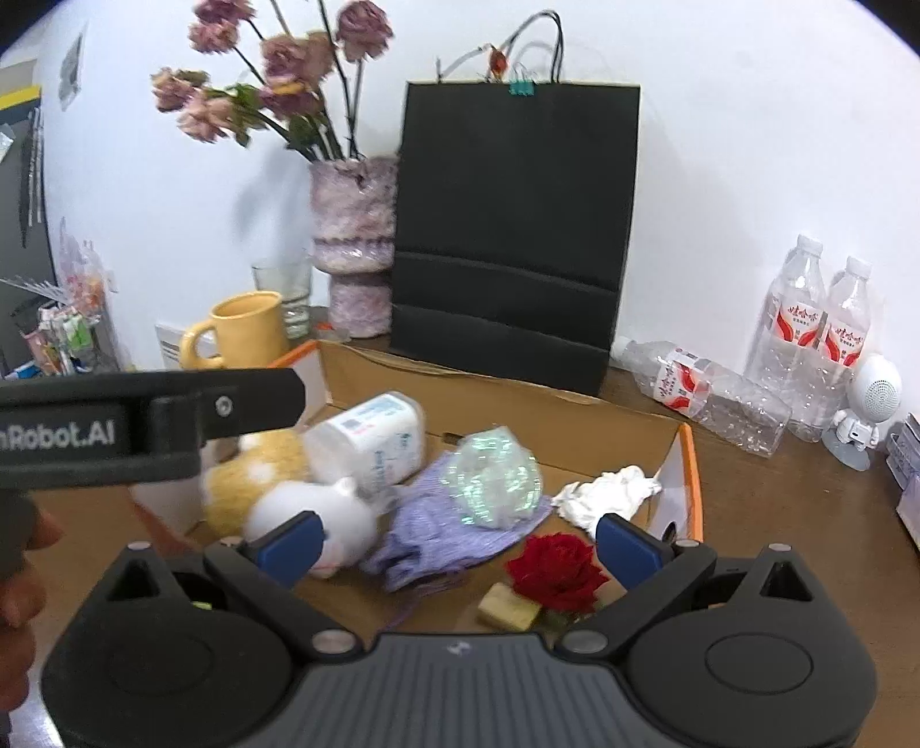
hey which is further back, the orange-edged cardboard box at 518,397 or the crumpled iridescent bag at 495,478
The orange-edged cardboard box
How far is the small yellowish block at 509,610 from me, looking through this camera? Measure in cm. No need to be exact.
22 centimetres
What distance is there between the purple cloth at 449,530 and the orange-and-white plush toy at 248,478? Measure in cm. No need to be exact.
13 centimetres
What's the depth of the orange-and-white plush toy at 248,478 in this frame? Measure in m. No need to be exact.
0.24 metres
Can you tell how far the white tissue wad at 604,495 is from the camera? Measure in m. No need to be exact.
0.28 metres
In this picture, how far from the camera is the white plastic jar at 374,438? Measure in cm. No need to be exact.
28 centimetres
